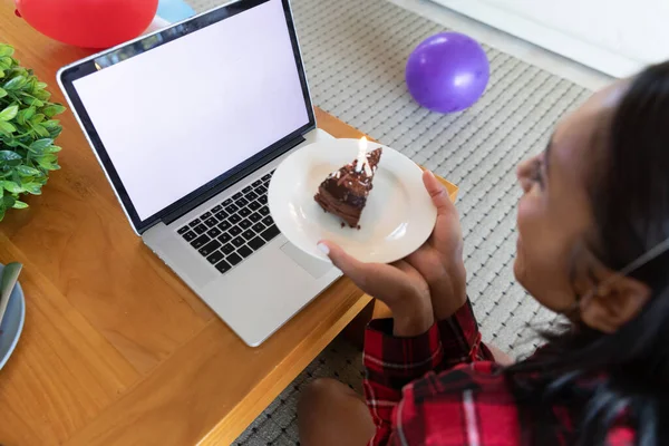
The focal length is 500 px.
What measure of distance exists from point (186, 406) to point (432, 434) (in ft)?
1.02

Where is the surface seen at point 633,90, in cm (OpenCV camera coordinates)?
(28, -12, 46)

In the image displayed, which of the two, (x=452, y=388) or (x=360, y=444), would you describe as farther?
(x=360, y=444)

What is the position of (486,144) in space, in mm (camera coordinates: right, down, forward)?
(536, -277, 1752)

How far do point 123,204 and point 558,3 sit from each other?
1.88 m

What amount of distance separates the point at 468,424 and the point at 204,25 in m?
0.65

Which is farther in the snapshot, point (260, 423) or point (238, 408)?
point (260, 423)

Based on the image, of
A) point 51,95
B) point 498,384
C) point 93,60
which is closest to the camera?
point 498,384

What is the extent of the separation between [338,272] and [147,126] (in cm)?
36

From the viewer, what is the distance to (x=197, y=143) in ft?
2.67

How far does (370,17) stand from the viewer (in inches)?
88.5

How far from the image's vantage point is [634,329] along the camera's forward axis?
1.48 ft

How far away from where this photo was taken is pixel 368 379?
0.74 m

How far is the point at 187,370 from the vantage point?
667 mm

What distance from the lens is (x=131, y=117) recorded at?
0.71 meters

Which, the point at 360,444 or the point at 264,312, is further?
the point at 360,444

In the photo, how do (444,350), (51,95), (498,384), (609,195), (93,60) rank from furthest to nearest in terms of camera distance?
(51,95), (444,350), (93,60), (498,384), (609,195)

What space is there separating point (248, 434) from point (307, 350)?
45cm

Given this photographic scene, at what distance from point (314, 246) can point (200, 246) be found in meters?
0.20

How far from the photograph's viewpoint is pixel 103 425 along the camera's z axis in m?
0.62

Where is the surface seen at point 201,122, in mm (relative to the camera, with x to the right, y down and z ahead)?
(-216, -163, 806)

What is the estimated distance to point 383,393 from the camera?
0.73m

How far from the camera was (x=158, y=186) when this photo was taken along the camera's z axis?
787mm
